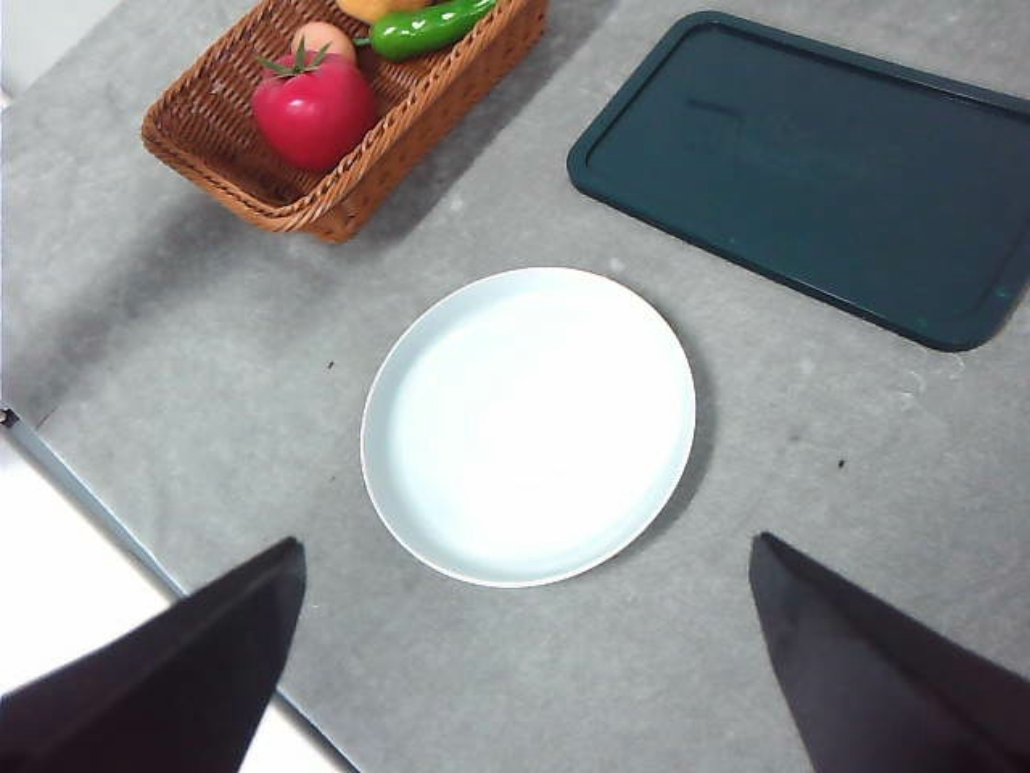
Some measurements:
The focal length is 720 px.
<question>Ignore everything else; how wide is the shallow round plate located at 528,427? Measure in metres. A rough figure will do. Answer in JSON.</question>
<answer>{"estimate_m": 0.18}</answer>
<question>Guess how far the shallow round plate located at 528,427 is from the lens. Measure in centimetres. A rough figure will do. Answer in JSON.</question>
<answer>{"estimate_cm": 40}</answer>
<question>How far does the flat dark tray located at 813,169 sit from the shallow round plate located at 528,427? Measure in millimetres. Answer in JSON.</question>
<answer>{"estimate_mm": 227}</answer>
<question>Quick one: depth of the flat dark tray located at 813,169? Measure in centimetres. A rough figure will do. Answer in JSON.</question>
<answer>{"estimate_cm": 43}</answer>
